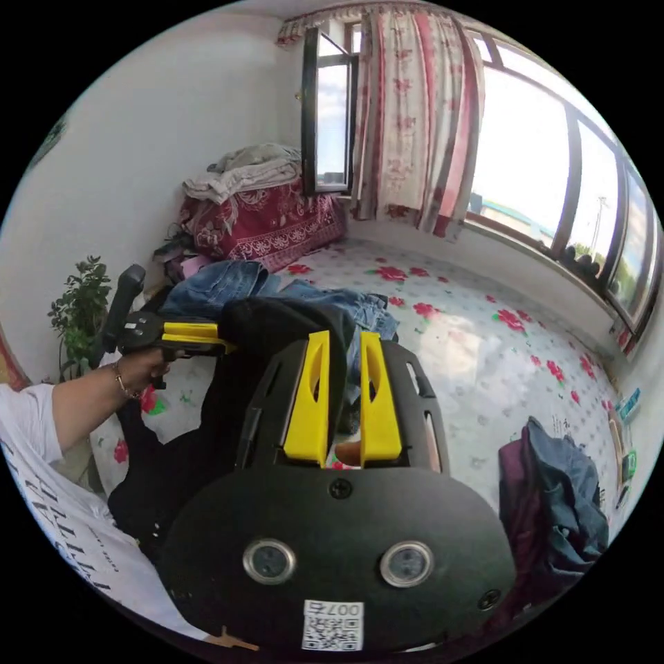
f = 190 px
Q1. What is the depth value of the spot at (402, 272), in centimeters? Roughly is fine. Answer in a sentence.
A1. Relative to the camera, the spot at (402, 272) sits at a depth of 117 centimeters.

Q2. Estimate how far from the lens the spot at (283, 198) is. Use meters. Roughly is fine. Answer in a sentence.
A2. The depth of the spot at (283, 198) is 1.05 meters.

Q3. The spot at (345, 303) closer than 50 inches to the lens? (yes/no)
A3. yes

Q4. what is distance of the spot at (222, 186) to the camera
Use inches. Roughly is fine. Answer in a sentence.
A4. The range from the camera to the spot at (222, 186) is 28 inches.

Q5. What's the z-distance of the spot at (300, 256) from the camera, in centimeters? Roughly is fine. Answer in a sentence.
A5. Relative to the camera, the spot at (300, 256) sits at a depth of 129 centimeters.

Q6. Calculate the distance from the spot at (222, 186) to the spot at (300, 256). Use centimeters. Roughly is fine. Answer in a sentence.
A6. A string stretched from the spot at (222, 186) to the spot at (300, 256) would measure 69 centimeters.

